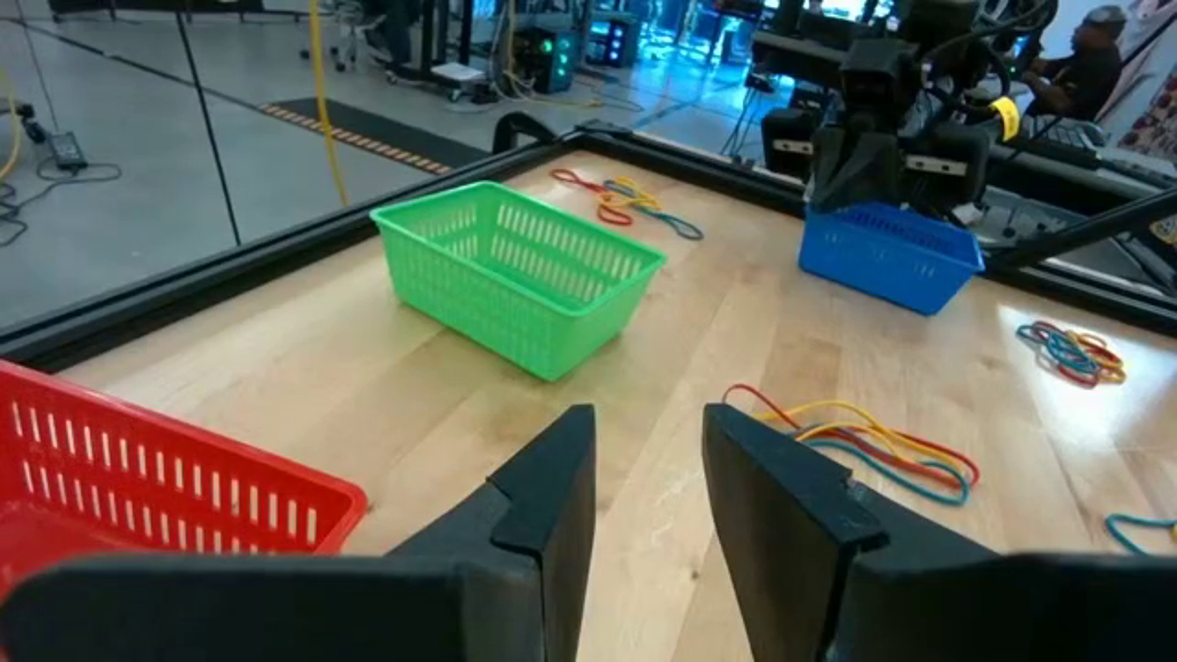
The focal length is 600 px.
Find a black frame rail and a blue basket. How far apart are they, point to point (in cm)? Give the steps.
Black frame rail: pixel (70, 333), depth ≈ 28.3 cm
Blue basket: pixel (879, 249), depth ≈ 51.3 cm
Offset across the image ≈ 50.5 cm
Depth offset = 51.3 - 28.3 = 23.0 cm
Total distance = sqrt(offset across the image^2 + depth offset^2) = sqrt(50.5^2 + 23.0^2) = 55.5 cm
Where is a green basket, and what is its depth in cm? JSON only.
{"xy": [521, 295], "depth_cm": 30.9}
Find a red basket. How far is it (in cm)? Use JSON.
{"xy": [120, 479], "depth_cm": 20.2}
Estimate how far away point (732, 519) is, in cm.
8.8
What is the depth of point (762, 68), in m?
1.270
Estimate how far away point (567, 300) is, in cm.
41.9
